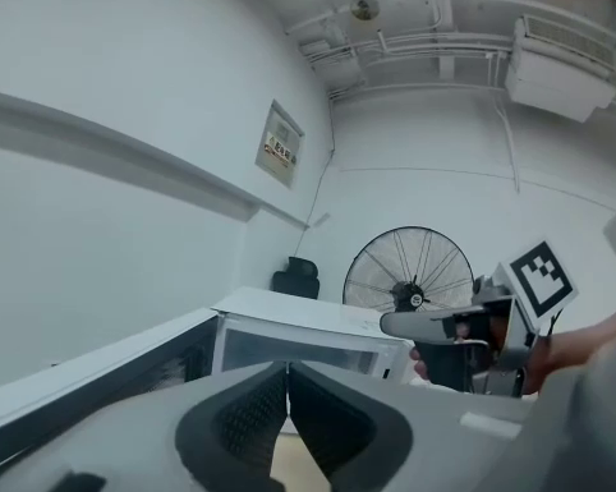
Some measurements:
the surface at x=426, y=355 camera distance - 7.0 in
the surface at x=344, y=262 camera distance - 68.2 in
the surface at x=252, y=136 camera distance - 44.5 in
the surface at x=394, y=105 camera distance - 71.7 in
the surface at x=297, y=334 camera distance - 11.8 in
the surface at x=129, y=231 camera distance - 27.4 in
